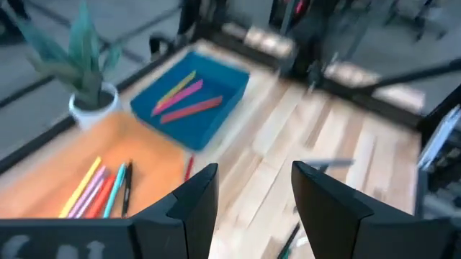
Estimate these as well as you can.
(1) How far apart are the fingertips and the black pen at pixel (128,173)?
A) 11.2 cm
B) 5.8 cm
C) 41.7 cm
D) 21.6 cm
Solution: C) 41.7 cm
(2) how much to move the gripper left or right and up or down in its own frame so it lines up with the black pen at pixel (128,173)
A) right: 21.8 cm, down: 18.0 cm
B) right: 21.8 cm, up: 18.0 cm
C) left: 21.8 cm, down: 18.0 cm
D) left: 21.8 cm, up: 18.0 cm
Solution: C) left: 21.8 cm, down: 18.0 cm
